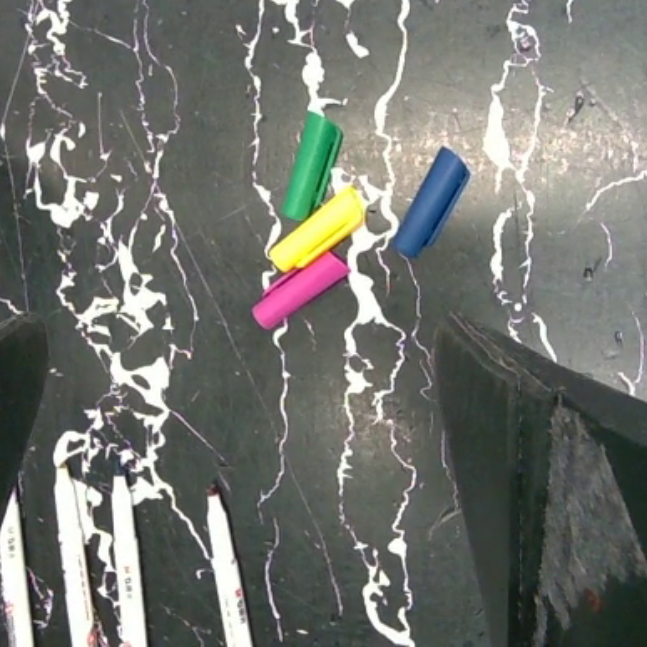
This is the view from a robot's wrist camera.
Were the yellow cap at pixel 338,216 swapped with the blue cap at pixel 447,178, would the yellow cap at pixel 338,216 move toward the left side of the frame?
1: no 2: yes
1
To crop away whatever lies beyond the blue cap at pixel 447,178, on the side opposite the green cap at pixel 320,141, which edge of the image would you trim, right or left?
1: right 2: left
1
